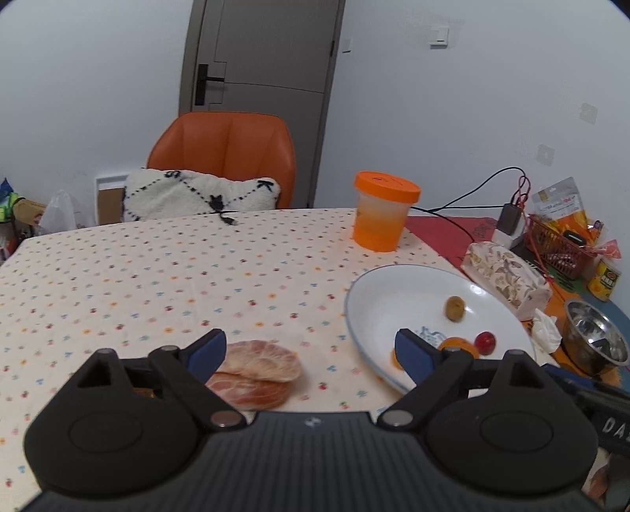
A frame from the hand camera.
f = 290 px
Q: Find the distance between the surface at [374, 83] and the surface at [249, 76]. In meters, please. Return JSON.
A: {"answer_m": 0.662}
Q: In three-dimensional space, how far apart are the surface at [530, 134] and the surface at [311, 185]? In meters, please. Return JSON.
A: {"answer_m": 1.392}
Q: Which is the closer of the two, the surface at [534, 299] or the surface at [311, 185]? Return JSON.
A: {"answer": "surface at [534, 299]"}
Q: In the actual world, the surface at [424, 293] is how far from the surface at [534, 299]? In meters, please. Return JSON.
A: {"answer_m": 0.169}
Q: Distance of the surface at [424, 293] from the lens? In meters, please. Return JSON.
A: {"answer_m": 0.321}
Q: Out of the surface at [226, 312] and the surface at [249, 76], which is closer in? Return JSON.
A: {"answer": "surface at [226, 312]"}
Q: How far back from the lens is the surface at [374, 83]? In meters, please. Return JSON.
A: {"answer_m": 1.197}
